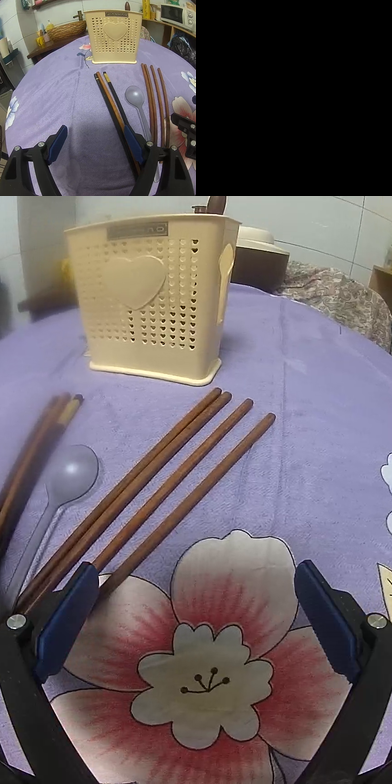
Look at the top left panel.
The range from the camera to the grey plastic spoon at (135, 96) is 15 centimeters.
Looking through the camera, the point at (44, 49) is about 60 centimeters away.
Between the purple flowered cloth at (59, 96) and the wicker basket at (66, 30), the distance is 69 centimeters.
